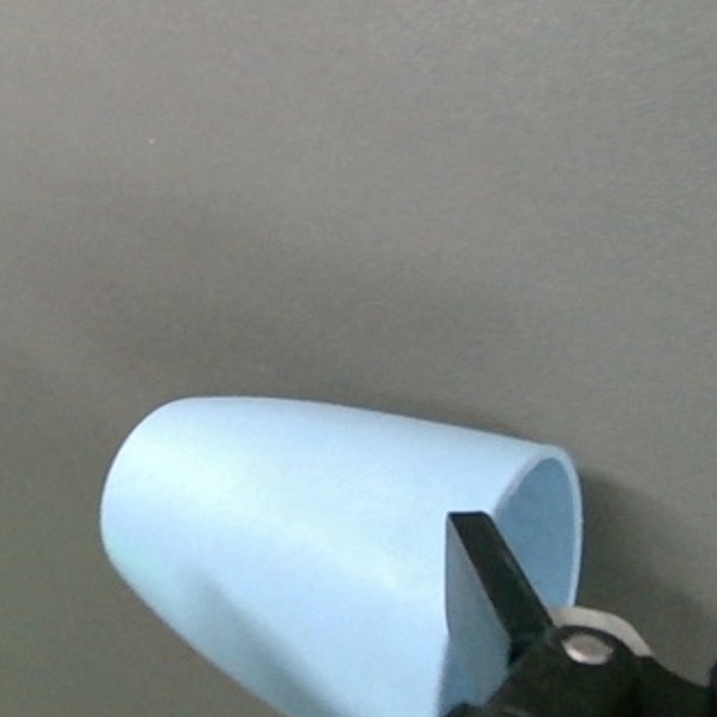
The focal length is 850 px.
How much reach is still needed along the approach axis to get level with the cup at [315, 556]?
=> 0.3 inches
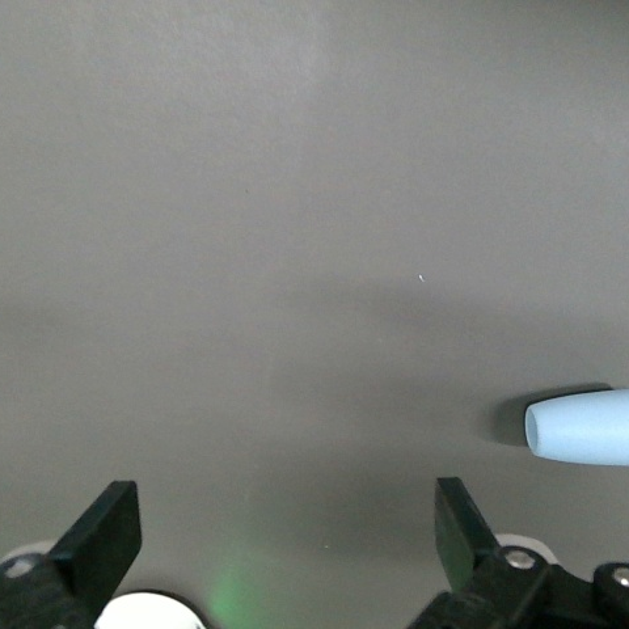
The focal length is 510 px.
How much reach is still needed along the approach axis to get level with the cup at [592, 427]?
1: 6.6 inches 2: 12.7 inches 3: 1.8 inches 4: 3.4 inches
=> 2
